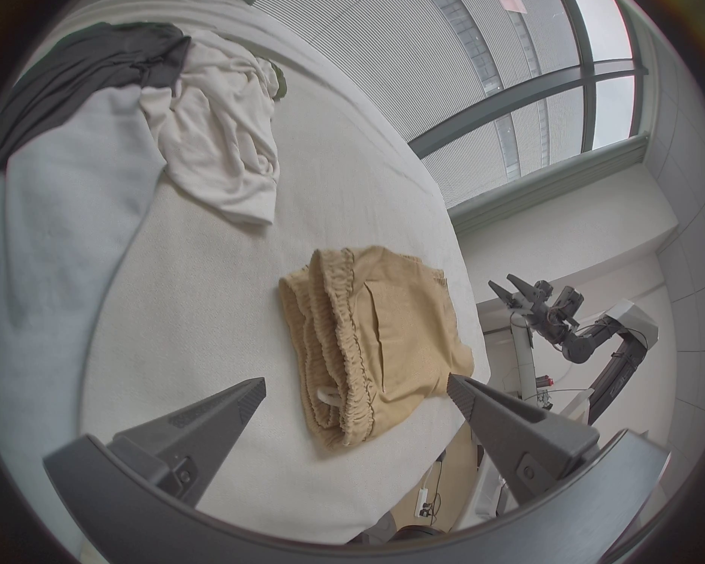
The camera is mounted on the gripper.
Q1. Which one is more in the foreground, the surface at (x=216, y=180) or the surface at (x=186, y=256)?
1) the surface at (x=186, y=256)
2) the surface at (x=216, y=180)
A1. 1

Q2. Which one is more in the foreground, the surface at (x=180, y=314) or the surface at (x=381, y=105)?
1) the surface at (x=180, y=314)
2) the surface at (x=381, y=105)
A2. 1

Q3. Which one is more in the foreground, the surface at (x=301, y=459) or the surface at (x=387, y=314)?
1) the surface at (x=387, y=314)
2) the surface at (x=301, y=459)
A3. 2

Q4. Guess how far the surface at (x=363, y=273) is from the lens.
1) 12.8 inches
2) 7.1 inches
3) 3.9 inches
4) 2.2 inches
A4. 2

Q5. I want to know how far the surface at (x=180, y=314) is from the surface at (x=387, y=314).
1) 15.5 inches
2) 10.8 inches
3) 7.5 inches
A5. 3

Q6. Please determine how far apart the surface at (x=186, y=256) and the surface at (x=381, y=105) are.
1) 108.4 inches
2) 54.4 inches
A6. 2

